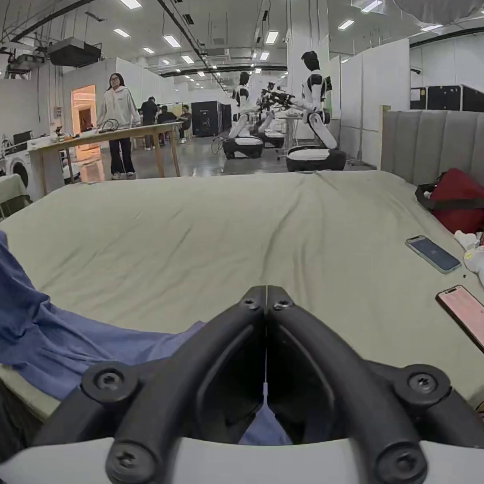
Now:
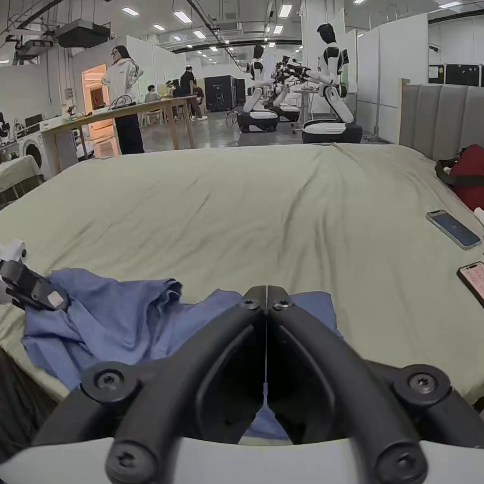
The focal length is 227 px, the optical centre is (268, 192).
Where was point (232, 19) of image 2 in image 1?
[220, 44]
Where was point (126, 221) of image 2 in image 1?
[110, 250]
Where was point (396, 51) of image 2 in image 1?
[379, 76]
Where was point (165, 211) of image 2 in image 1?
[148, 242]
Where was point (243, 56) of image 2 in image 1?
[229, 81]
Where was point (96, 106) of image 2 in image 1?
[83, 127]
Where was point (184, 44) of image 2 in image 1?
[173, 68]
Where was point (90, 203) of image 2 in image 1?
[75, 229]
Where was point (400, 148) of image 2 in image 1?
[382, 174]
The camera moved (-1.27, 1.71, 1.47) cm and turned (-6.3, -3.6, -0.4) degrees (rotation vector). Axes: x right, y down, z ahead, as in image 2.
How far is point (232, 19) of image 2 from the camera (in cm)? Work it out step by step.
Match in image 1: (220, 44)
Lens distortion: too large to triangulate
Estimated depth ~ 678.7 cm
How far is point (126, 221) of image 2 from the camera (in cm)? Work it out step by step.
Match in image 1: (110, 250)
Lens distortion: too large to triangulate
Estimated depth ~ 49.9 cm
